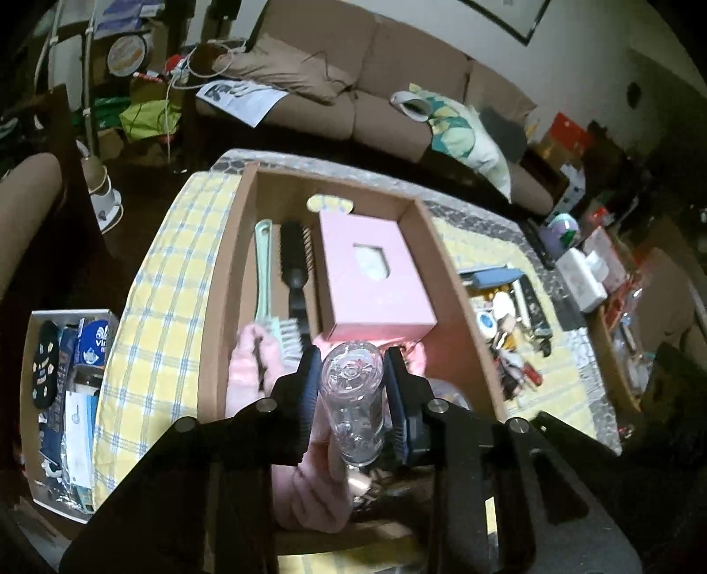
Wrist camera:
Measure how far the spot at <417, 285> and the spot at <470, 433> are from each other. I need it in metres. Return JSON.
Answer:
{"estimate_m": 0.242}
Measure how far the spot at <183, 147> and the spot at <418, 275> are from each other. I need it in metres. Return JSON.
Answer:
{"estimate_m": 1.086}
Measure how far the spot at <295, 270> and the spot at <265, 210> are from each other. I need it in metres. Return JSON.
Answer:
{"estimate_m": 0.095}
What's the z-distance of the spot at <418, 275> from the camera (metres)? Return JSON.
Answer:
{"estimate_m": 0.315}
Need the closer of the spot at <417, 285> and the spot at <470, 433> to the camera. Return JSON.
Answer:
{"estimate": "spot at <470, 433>"}
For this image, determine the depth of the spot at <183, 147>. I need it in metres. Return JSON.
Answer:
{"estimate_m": 0.856}
